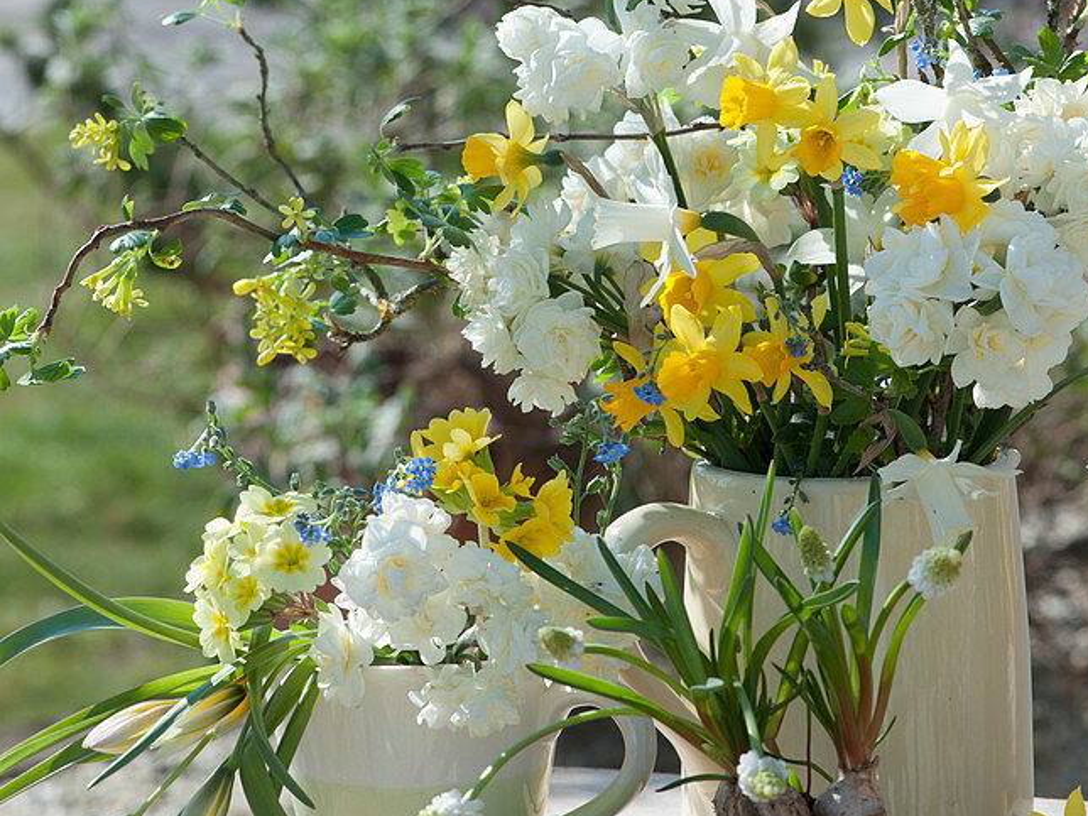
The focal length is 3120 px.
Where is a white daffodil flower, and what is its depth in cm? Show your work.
Location: (948, 98)
Endpoints: (882, 108), (1029, 76)
Apparent size = sqrt((1029 - 882)^2 + (108 - 76)^2) = 150 px
True size: about 6.8 cm
Distance from the camera = focal length * true size / apparent size = 3120 * 6.8 / 150 = 141.4 cm
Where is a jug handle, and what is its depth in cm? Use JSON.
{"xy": [597, 805], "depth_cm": 146.6}
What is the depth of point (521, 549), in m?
1.40
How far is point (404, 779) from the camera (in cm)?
144.7
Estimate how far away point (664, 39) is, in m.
1.43
